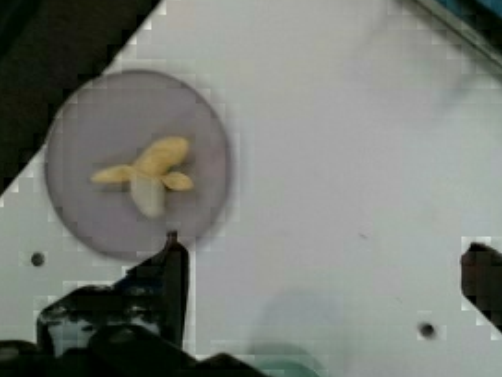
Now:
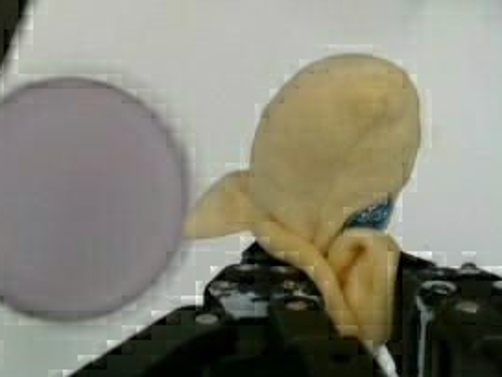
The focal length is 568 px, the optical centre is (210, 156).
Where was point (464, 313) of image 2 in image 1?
on the gripper
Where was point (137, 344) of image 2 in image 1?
on the gripper
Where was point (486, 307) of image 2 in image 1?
on the gripper
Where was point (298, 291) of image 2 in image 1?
on the gripper
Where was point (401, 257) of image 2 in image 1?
on the gripper
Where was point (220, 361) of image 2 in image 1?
on the gripper
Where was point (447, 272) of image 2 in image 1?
on the gripper
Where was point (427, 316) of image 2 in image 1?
on the gripper
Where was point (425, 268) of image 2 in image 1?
on the gripper
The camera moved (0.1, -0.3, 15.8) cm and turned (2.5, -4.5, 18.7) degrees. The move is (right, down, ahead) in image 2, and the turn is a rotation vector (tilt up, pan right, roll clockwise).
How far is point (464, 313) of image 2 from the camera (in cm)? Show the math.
Same point in image 1: it moves with the camera, so can't triangulate
Depth ≈ 11.6 cm
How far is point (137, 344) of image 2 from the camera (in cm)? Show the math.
Same point in image 1: it moves with the camera, so can't triangulate
Depth ≈ 9.8 cm
